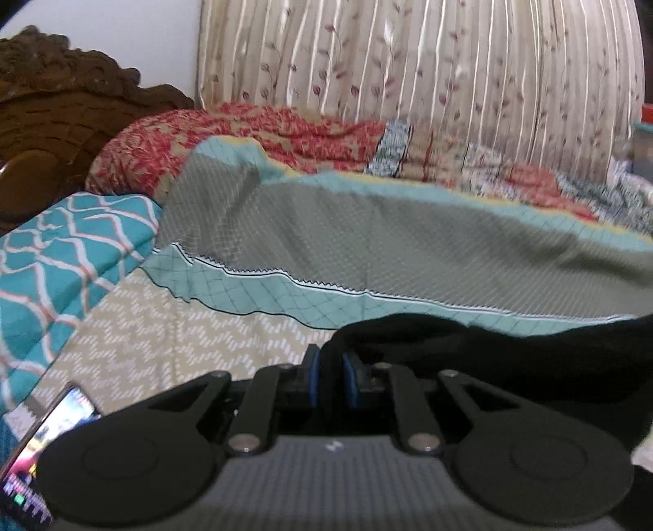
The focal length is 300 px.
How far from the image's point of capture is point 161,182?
1.652ft

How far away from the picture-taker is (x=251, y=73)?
986 mm

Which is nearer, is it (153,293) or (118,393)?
(118,393)

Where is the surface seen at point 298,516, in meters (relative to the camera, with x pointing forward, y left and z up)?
(0.039, 0.006, -0.039)

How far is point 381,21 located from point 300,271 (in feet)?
3.460

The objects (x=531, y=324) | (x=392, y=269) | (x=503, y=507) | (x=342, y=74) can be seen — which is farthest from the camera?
(x=342, y=74)

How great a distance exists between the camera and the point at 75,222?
382 millimetres

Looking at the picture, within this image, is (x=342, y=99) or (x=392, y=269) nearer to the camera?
(x=392, y=269)

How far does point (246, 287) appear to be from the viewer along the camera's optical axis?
42.8cm

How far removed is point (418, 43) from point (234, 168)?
0.895 meters

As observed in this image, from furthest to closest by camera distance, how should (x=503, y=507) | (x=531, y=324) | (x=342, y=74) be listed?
(x=342, y=74) → (x=531, y=324) → (x=503, y=507)

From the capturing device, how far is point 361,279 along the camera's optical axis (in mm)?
462

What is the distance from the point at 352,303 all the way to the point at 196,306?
21.5cm

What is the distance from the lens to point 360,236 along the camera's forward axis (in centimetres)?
52.9

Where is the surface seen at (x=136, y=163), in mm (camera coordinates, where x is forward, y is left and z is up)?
(486, 397, 233)

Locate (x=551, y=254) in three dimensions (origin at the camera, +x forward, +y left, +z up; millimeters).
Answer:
(503, -439, 51)

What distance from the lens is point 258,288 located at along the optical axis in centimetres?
42.5

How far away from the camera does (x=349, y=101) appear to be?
1.017 meters

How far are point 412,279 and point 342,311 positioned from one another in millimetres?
139

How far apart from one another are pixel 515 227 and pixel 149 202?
71.3 centimetres

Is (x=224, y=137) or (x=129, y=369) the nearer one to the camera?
(x=129, y=369)

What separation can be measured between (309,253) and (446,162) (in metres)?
0.594

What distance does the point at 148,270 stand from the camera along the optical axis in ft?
1.381
